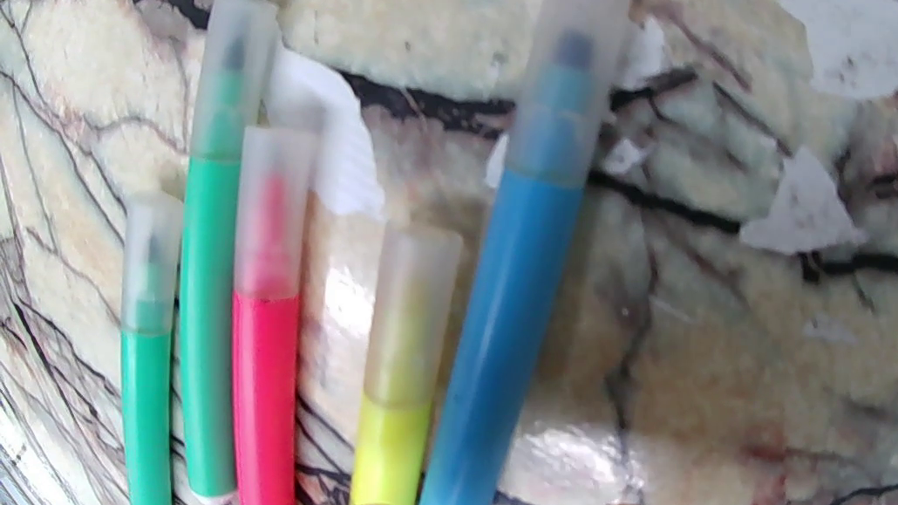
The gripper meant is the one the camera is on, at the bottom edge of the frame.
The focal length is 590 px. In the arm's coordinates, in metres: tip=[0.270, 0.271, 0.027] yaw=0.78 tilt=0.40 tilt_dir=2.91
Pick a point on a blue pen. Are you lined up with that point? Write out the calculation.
Blue pen: pixel (582, 19)
Where the gripper would land: (542, 414)
Gap right in the image ≈ 0.007 m
Gap up in the image ≈ 0.079 m
Image right, in the arm's axes = (cos(yaw), sin(yaw)) = (cos(0.78), sin(0.78)) = (0.711, 0.703)
Image up, in the arm's axes = (-sin(yaw), cos(yaw)) = (-0.703, 0.711)
Move = gap right × image right + gap up × image up = 0.007 × (0.711, 0.703) + 0.079 × (-0.703, 0.711) = (-0.051, 0.061) m
New position = tip + move = (0.270, 0.271) + (-0.051, 0.061) = (0.219, 0.332) m
Distance to move = √((-0.051)² + 0.061²) = 0.080 m
Lined up (within 0.02 m)? 0.080 ≥ 0.02, so no
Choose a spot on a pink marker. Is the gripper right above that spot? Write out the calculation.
Pink marker: pixel (276, 168)
Where the gripper would land: (542, 414)
Gap right in the image ≈ -0.055 m
Gap up in the image ≈ 0.051 m
Image right, in the arm's axes = (cos(yaw), sin(yaw)) = (cos(0.78), sin(0.78)) = (0.711, 0.703)
Image up, in the arm's axes = (-sin(yaw), cos(yaw)) = (-0.703, 0.711)
Move = gap right × image right + gap up × image up = -0.055 × (0.711, 0.703) + 0.051 × (-0.703, 0.711) = (-0.075, -0.002) m
New position = tip + move = (0.270, 0.271) + (-0.075, -0.002) = (0.195, 0.269) m
Distance to move = √((-0.075)² + (-0.002)²) = 0.075 m
Lined up (within 0.02 m)? 0.075 ≥ 0.02, so no
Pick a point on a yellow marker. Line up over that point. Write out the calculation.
Yellow marker: pixel (420, 258)
Where the gripper would land: (542, 414)
Gap right in the image ≈ -0.024 m
Gap up in the image ≈ 0.035 m
Image right, in the arm's axes = (cos(yaw), sin(yaw)) = (cos(0.78), sin(0.78)) = (0.711, 0.703)
Image up, in the arm's axes = (-sin(yaw), cos(yaw)) = (-0.703, 0.711)
Move = gap right × image right + gap up × image up = -0.024 × (0.711, 0.703) + 0.035 × (-0.703, 0.711) = (-0.042, 0.008) m
New position = tip + move = (0.270, 0.271) + (-0.042, 0.008) = (0.228, 0.279) m
Distance to move = √((-0.042)² + 0.008²) = 0.043 m
Lined up already (within 0.02 m)? 0.043 ≥ 0.02, so no
